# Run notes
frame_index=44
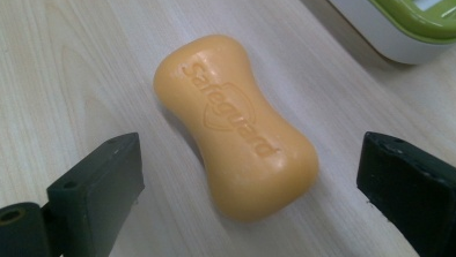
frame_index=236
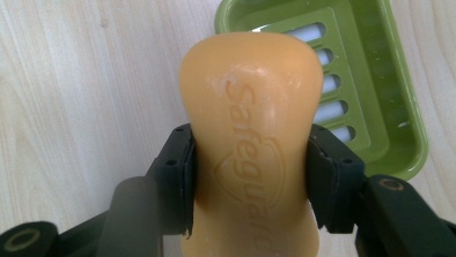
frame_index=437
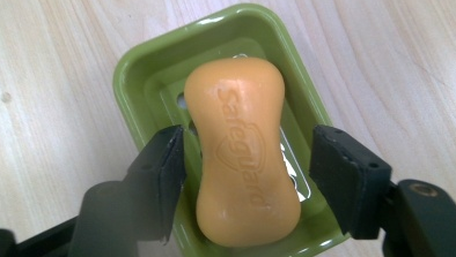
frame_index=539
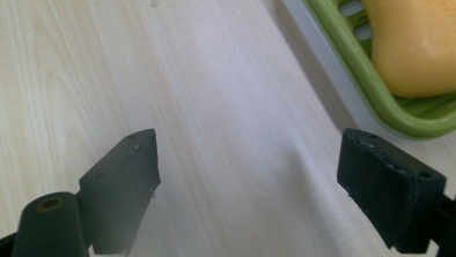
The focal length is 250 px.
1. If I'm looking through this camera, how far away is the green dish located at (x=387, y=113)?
~110 mm
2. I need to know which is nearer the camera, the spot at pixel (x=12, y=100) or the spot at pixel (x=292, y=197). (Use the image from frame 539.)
The spot at pixel (x=292, y=197)
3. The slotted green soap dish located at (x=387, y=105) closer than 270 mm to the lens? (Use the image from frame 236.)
Yes
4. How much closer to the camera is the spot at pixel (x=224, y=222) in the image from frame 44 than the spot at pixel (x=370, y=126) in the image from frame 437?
34 mm
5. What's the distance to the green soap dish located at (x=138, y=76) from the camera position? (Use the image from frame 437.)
~130 mm
